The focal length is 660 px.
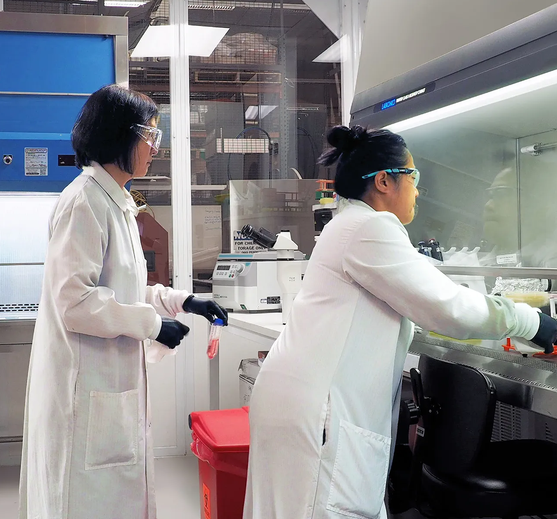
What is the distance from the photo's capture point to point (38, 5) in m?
3.77

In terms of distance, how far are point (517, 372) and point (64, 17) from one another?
8.91 feet

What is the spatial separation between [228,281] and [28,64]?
142cm

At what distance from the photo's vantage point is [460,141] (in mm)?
2313

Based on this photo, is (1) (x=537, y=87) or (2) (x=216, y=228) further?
(2) (x=216, y=228)

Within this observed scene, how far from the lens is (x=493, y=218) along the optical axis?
2.28m

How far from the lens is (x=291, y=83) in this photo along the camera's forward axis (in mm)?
4115

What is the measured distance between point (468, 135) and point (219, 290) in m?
1.61

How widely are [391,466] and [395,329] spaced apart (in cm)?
36

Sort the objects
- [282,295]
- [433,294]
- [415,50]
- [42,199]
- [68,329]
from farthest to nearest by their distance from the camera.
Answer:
[42,199] → [282,295] → [415,50] → [68,329] → [433,294]

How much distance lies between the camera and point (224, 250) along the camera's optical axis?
13.1ft

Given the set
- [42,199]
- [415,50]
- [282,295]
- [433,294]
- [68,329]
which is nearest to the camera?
[433,294]

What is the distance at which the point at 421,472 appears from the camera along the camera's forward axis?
1.54m

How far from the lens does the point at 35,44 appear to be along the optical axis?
3.18m

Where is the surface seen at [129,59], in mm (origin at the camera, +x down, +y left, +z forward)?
(-1166, 872, 3874)

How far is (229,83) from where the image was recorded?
4012 millimetres

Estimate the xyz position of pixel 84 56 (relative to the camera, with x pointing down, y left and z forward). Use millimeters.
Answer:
(-994, 948, 3241)

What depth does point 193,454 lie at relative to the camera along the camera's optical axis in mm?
3899

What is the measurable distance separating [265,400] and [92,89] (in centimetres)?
221

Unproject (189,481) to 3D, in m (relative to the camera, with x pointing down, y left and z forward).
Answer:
(1.15, 0.46, 3.41)

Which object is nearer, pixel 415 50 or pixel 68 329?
pixel 68 329

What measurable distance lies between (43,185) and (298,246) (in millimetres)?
1530
